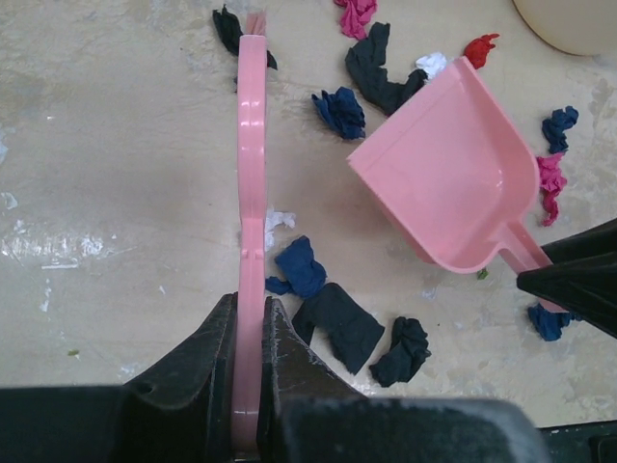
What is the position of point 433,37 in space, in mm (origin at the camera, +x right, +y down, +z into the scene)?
(138, -217, 475)

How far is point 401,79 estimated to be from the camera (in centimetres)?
45.1

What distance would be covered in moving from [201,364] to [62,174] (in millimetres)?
308

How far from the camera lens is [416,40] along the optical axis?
1.529 ft

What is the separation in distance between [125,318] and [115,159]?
0.13 m

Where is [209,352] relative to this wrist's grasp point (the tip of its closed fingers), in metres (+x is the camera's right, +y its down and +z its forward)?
(-0.002, 0.001, -0.056)

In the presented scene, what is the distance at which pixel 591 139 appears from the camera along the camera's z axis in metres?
0.54

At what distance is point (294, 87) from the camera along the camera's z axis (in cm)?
40.6

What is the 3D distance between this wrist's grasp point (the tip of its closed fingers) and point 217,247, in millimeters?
222

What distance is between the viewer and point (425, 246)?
31.7cm

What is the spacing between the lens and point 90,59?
0.34 m

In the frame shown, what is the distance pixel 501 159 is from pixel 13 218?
0.40m

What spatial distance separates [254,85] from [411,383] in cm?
35.3

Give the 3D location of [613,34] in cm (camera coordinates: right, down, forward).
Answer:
(34.5, -22.4, 49.7)

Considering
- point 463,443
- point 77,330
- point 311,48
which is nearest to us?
point 463,443

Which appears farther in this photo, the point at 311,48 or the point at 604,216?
the point at 604,216

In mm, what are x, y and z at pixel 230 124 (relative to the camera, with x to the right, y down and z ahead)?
(-72, -98, 379)

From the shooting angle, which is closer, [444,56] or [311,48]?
[311,48]

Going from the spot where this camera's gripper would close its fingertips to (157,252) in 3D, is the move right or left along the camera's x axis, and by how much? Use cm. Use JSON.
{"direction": "left", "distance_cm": 10.8}

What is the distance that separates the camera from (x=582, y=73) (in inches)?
21.61

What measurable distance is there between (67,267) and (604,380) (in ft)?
1.89

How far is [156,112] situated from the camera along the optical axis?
35.7cm

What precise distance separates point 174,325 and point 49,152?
17.5 cm

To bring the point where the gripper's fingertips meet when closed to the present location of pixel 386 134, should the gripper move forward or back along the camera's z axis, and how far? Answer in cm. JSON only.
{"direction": "forward", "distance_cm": 17.9}

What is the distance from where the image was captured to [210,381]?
77 millimetres

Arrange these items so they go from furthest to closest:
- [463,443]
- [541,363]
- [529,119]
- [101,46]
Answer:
[529,119] → [541,363] → [101,46] → [463,443]

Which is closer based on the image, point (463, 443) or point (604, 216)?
point (463, 443)
